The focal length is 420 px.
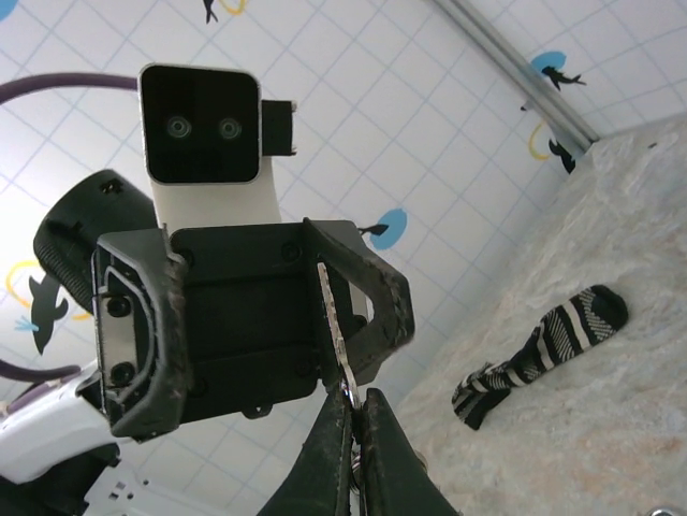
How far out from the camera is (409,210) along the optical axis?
0.764 metres

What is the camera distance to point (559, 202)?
72.1cm

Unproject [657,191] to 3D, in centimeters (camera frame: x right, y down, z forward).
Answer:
(40.5, -8.7, 54.2)

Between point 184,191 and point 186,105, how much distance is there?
32 mm

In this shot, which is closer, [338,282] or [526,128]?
[338,282]

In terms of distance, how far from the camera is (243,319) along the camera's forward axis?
0.529 ft

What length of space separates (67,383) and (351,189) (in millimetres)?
526

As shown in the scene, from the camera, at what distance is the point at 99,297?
133 millimetres

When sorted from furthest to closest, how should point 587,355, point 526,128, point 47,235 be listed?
point 526,128 → point 587,355 → point 47,235

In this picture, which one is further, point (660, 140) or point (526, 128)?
point (526, 128)

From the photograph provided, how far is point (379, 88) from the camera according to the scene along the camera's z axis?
2.417 feet

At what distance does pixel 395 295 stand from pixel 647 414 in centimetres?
39.0

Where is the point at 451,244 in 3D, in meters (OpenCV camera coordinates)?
(0.193, -0.026, 0.784)

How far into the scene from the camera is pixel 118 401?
12.7cm

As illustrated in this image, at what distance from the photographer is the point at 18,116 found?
63.3 cm

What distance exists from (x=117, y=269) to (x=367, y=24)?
0.730 metres

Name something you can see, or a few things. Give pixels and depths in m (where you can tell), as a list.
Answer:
- key (335, 320)
- striped black-and-white sock (542, 346): 0.514 m

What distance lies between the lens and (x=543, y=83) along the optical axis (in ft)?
2.517
